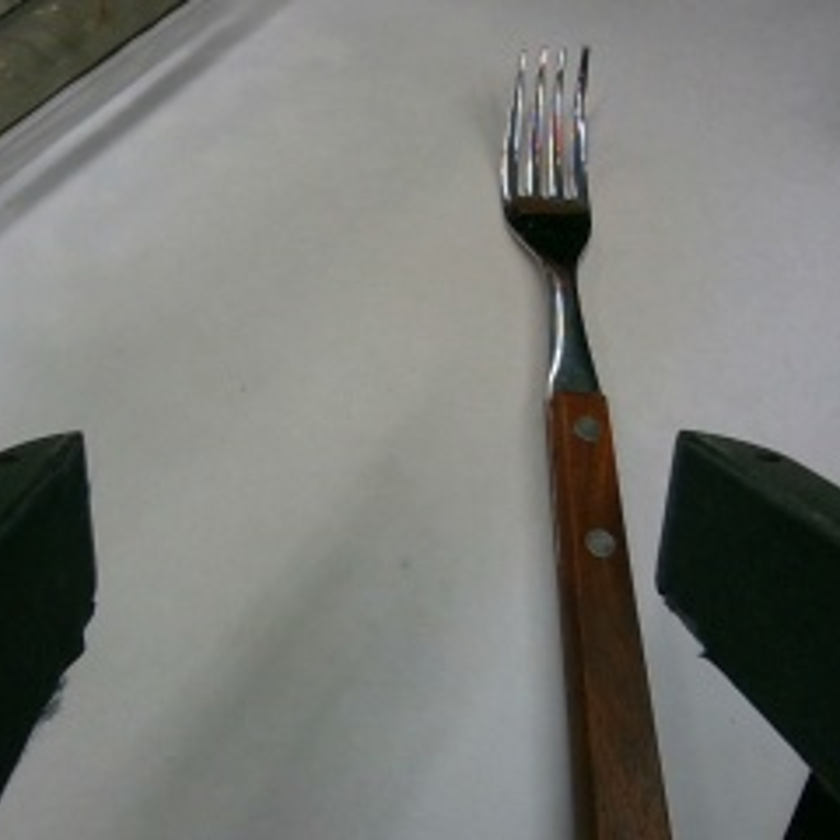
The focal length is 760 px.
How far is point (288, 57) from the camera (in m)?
0.23
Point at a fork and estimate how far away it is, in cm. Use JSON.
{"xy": [544, 169], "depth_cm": 21.7}
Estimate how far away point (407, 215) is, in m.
0.21
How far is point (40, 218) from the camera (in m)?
0.20
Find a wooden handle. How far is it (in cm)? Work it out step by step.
Pixel: (614, 743)
Endpoints: (560, 619), (633, 614)
Size in pixels = √((633 − 560)² + (619 − 614)²) = 73 px
Actual size ≈ 1.4 cm
Depth = focal length × actual size / size in pixels = 760 × 1.4 / 73 = 14.6 cm
